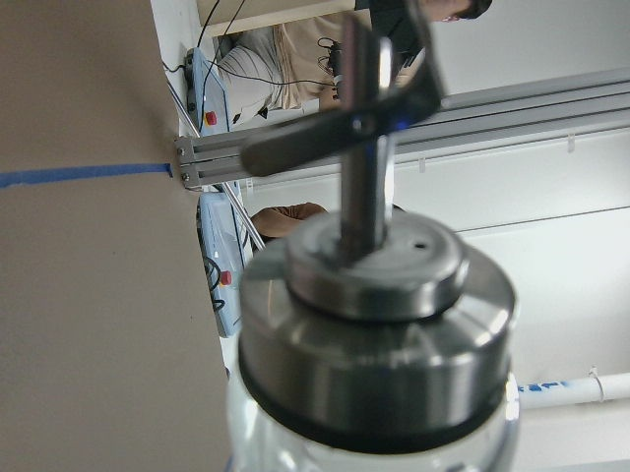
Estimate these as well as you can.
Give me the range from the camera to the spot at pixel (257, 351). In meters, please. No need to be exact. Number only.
0.17
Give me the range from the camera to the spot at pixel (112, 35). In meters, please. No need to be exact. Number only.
0.47
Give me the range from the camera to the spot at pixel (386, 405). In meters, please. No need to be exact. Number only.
0.15
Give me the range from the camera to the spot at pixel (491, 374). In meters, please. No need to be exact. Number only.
0.16
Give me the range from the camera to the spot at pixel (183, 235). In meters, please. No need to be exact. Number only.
0.58
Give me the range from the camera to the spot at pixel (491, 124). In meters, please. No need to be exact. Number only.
0.54
